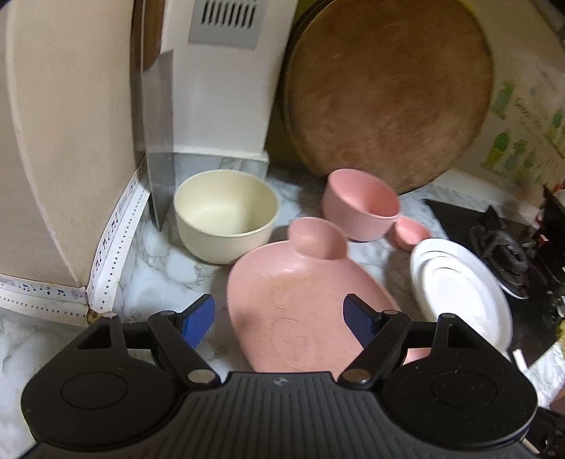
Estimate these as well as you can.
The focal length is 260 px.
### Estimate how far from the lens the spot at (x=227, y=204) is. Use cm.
34.3

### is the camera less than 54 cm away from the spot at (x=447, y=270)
yes

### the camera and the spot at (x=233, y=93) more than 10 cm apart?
yes

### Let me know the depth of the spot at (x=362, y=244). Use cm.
36.4

